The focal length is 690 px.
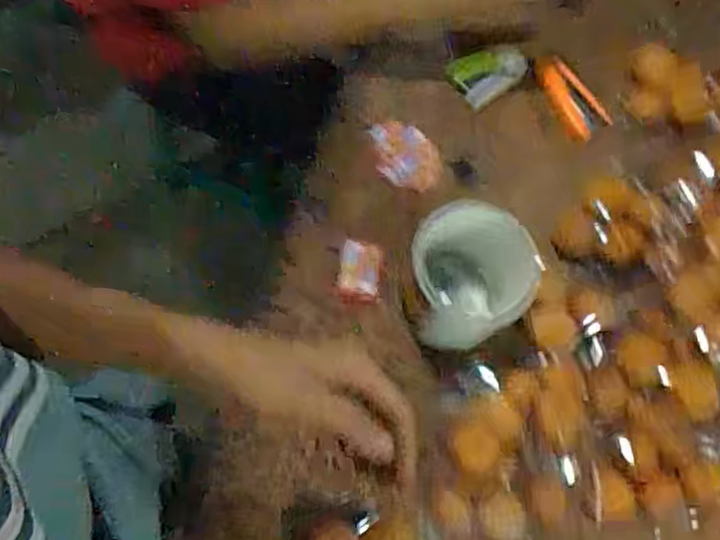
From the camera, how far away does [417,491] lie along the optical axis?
64.7 cm

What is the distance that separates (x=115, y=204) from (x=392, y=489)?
0.407 metres

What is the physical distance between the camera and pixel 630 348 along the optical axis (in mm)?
694

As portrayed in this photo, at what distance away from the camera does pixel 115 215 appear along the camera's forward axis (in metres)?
0.729

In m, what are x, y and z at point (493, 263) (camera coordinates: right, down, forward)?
(0.140, -0.007, 0.727)

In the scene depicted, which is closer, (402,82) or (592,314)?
(592,314)

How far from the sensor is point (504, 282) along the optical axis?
2.373 ft

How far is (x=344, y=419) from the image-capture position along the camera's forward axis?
0.412m

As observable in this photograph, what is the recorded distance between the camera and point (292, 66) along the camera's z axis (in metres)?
0.763

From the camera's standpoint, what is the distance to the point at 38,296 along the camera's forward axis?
436 mm

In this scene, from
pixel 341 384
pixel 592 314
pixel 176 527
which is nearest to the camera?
pixel 341 384

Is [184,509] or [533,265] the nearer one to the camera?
[184,509]

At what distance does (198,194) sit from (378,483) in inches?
14.13

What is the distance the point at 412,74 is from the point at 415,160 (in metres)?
0.109

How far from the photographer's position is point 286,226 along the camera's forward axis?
0.757 m

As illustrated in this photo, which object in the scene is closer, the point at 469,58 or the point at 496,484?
the point at 496,484

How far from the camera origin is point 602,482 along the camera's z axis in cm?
67.9

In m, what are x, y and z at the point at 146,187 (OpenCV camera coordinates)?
(-0.228, -0.088, 0.736)

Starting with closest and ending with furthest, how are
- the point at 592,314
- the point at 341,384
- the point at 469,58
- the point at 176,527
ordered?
1. the point at 341,384
2. the point at 176,527
3. the point at 592,314
4. the point at 469,58

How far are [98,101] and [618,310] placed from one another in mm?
571

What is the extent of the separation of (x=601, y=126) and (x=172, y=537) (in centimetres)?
67.1

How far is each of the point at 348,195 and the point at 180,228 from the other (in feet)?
0.638

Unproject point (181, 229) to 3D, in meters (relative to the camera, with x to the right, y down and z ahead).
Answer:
(-0.192, -0.044, 0.745)
